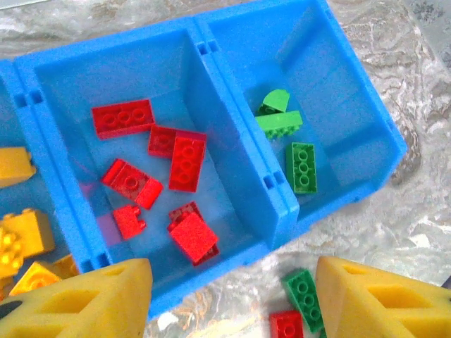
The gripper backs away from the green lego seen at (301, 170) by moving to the left.
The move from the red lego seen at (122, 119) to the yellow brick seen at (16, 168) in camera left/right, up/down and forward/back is 9.0 cm left, 5.6 cm down and 4.3 cm back.
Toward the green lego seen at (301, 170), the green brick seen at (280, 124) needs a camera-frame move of 2.9 cm right, 5.7 cm down and 1.5 cm forward.
